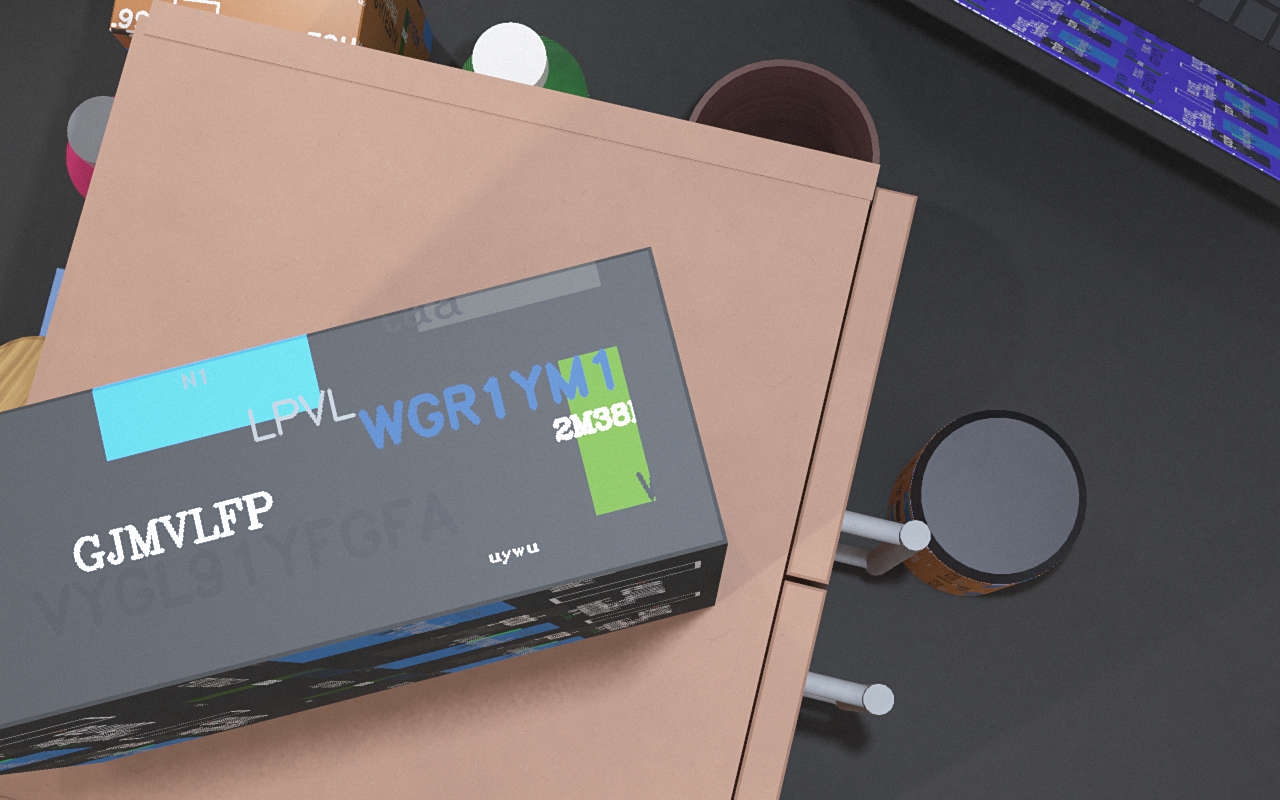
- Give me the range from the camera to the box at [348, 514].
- 36.7 cm
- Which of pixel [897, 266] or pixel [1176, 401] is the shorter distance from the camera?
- Pixel [897, 266]
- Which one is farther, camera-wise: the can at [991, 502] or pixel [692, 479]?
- The can at [991, 502]
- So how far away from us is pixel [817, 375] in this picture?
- 65.0 cm
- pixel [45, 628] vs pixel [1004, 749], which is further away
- Pixel [1004, 749]
